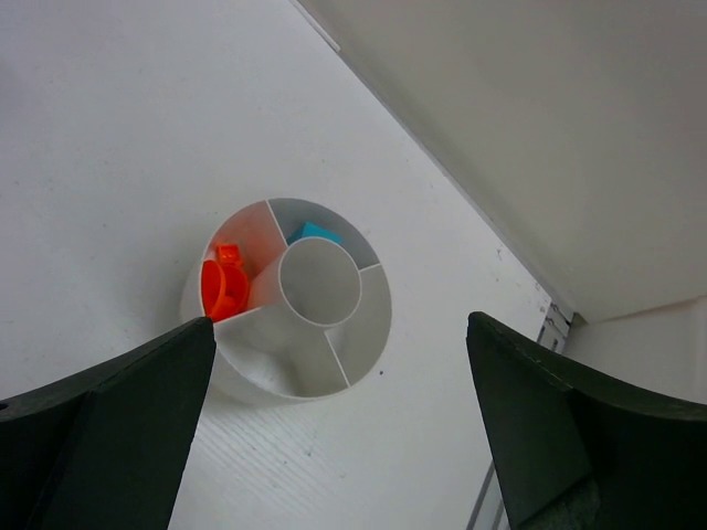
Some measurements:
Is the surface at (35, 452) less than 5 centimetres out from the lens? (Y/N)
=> N
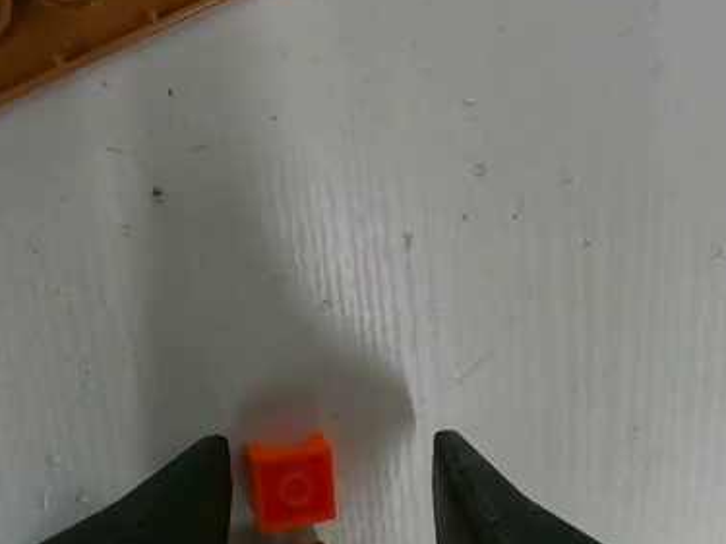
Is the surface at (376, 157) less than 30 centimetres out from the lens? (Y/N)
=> Y
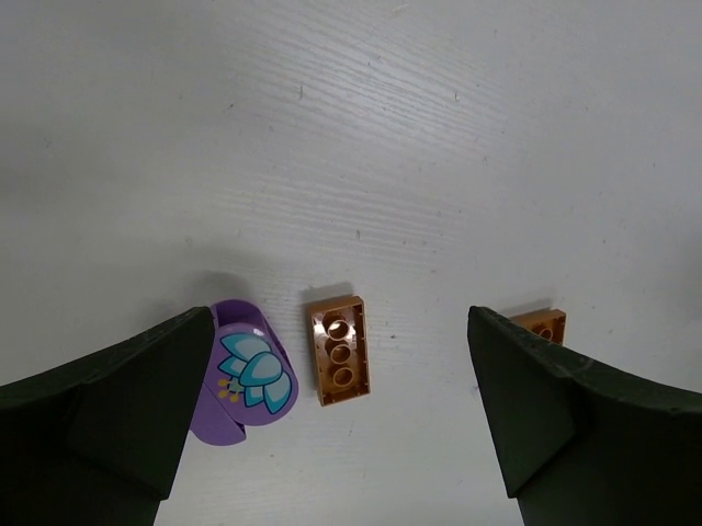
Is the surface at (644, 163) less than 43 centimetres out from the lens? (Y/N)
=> Y
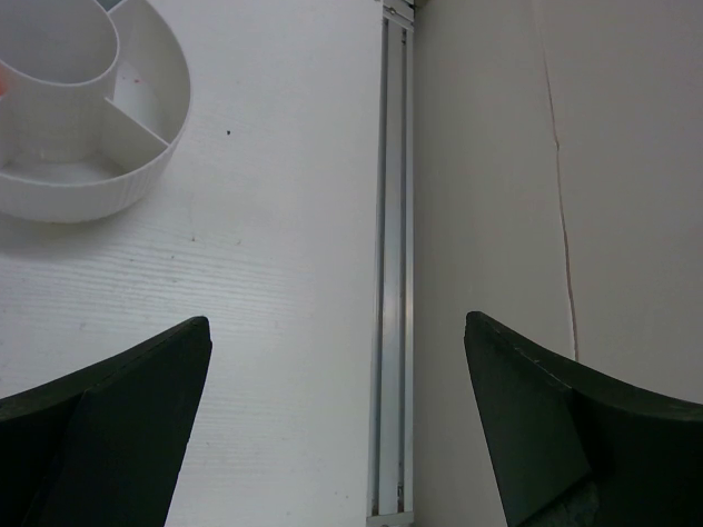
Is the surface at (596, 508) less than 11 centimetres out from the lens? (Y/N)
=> Y
